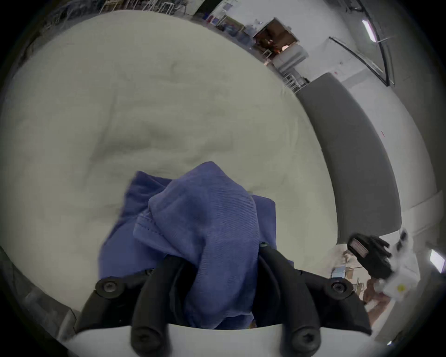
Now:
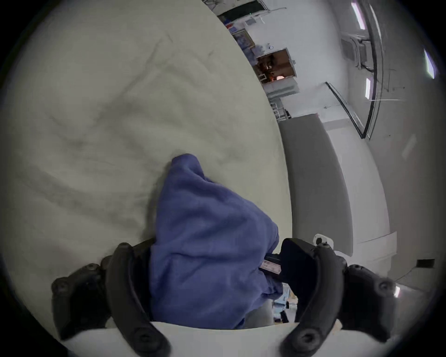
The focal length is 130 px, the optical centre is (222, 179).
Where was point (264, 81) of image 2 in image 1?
[271, 56]
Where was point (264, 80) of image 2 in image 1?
[270, 55]
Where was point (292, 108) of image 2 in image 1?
[308, 74]
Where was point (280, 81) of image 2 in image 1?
[287, 51]
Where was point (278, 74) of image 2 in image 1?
[282, 45]
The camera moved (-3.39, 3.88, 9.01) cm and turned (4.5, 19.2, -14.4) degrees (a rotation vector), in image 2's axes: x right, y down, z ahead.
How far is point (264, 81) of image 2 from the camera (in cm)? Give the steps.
Same point in image 1: (271, 56)
Lens distortion: too large to triangulate
Estimated depth ≈ 588.3 cm
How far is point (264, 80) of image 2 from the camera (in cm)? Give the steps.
Same point in image 1: (270, 55)
Lens distortion: too large to triangulate
Estimated depth ≈ 584.3 cm
